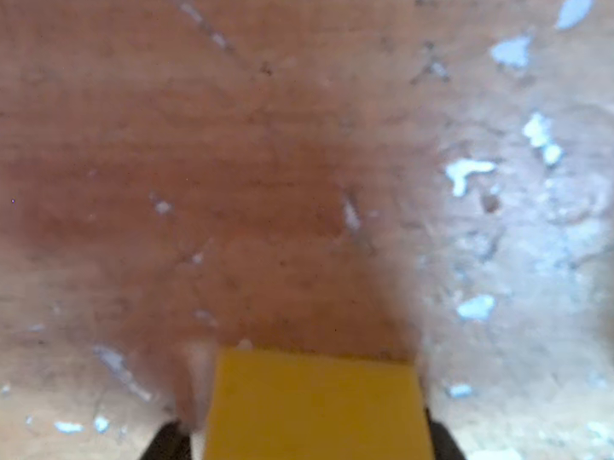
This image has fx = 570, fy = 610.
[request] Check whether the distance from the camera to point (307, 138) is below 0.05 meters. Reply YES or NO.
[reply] NO
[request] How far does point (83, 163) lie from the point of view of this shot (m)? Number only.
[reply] 0.078
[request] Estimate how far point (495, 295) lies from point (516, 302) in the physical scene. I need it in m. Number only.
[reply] 0.004
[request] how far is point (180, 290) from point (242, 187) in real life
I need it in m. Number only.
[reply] 0.020
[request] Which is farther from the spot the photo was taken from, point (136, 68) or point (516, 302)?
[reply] point (516, 302)
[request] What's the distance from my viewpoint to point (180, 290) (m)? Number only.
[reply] 0.090
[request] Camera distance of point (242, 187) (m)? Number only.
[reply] 0.080
